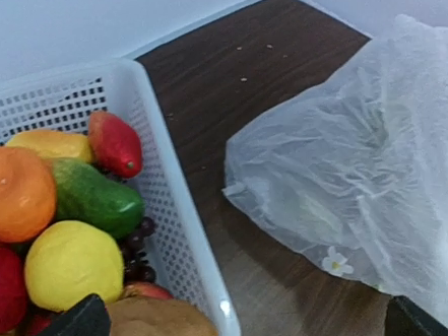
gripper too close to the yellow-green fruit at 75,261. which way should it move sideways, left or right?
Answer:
right
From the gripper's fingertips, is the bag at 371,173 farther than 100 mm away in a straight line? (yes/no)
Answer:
yes
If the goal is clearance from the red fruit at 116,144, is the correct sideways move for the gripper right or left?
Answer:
right
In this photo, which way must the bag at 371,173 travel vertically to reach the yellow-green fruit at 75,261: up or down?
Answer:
down
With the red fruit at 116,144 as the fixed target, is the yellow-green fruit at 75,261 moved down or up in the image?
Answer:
up
